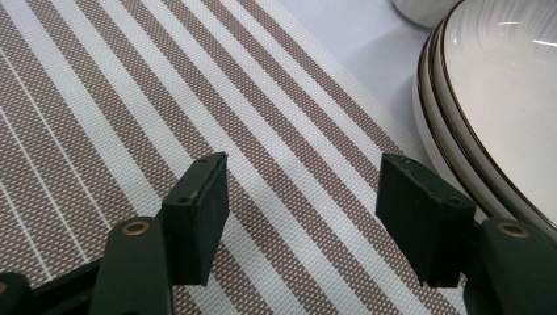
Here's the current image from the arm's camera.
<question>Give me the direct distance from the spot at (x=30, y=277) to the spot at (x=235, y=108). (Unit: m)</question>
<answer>approx. 0.114 metres</answer>
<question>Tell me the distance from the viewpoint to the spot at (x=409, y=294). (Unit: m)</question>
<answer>approx. 0.133 metres</answer>
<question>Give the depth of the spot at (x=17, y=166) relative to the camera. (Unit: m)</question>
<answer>approx. 0.125 metres</answer>
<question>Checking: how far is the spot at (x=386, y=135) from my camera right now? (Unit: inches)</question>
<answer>approx. 6.8 inches</answer>
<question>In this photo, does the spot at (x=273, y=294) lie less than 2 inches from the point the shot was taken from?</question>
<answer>nope</answer>
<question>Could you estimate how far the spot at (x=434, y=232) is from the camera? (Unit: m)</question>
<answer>approx. 0.072 metres</answer>
